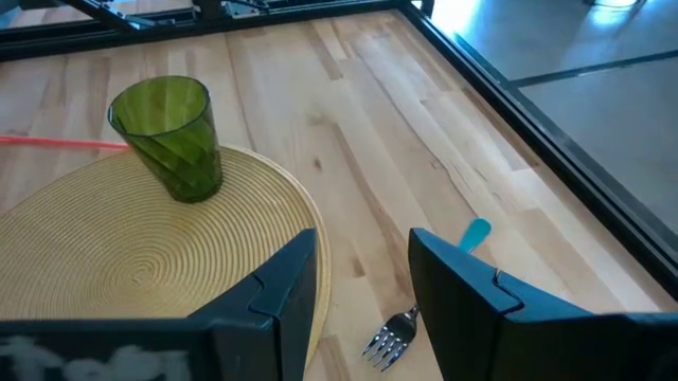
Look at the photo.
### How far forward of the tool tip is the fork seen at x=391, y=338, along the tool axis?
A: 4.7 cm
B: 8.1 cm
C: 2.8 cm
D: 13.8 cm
D

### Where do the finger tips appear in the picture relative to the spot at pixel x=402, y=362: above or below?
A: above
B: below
A

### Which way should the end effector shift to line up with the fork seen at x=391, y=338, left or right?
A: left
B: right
B

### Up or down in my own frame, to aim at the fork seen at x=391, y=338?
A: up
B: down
B

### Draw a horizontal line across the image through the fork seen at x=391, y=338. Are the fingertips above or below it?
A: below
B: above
B

